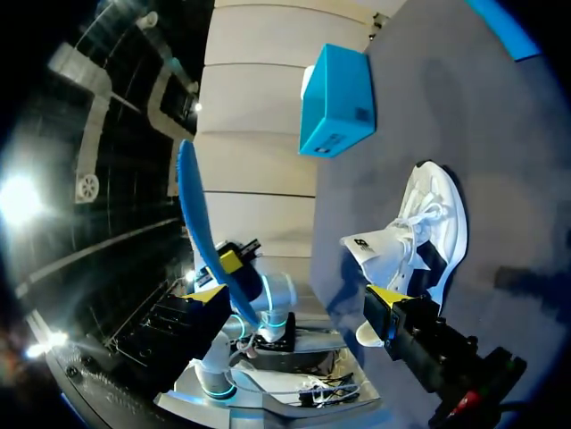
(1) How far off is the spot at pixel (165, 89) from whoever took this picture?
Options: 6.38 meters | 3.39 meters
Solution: 3.39 meters
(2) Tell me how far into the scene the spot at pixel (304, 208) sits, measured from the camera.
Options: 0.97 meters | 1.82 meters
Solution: 1.82 meters
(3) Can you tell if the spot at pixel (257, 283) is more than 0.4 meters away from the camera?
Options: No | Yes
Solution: No
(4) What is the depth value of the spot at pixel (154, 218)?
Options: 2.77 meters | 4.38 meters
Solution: 4.38 meters
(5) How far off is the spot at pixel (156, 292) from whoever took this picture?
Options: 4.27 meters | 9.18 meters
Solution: 4.27 meters
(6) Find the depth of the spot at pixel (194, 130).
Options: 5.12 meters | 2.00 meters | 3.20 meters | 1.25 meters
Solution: 5.12 meters
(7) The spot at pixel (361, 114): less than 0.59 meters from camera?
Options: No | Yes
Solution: Yes
